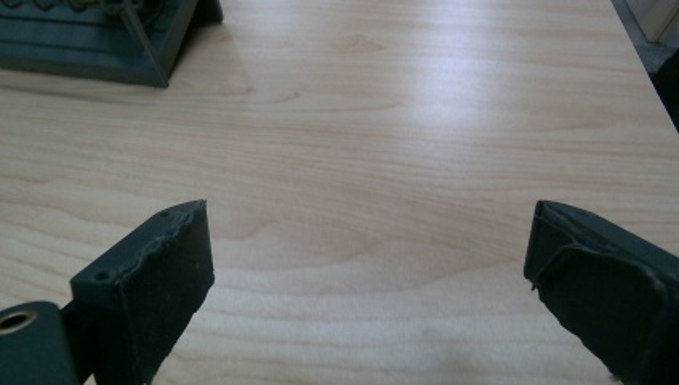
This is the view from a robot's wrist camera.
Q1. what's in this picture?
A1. a light wood-grain tabletop seen between two dark gripper fingers, with part of a dark object at the top left.

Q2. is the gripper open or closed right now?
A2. it's open

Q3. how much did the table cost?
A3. i can't tell its price from a photo.

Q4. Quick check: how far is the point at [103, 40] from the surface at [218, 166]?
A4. 154 millimetres.

